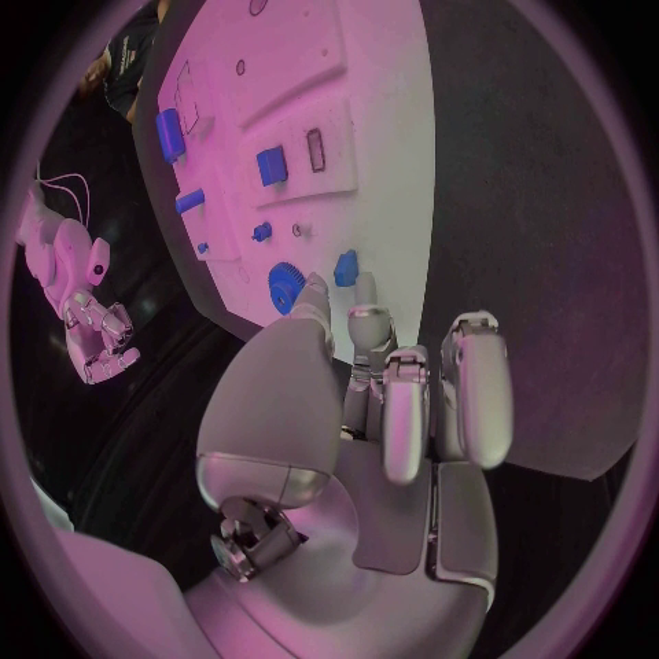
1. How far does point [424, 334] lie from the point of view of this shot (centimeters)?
15.1 cm
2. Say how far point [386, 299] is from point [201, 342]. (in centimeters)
111.9 cm
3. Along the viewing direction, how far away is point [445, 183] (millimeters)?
87 mm
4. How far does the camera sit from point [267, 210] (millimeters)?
165 mm
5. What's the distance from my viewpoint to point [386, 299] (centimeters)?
15.2 cm
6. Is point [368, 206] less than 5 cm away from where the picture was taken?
no
